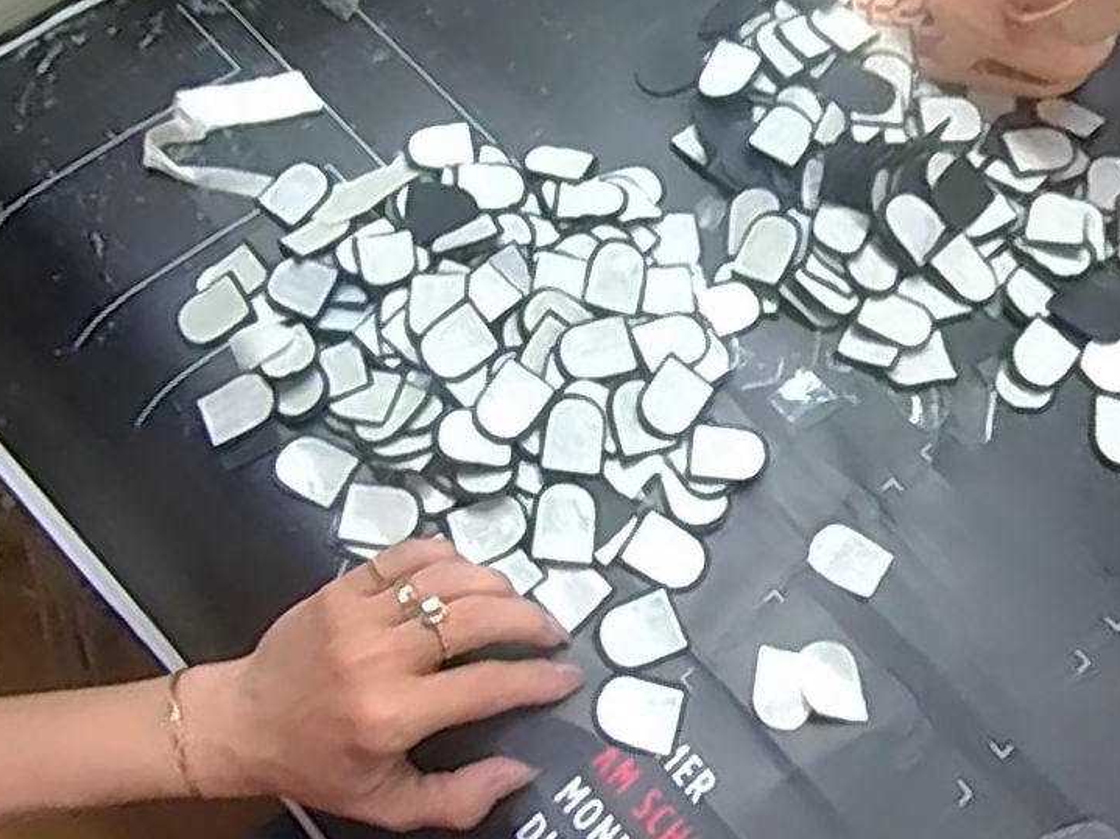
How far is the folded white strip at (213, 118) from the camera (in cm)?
49.1
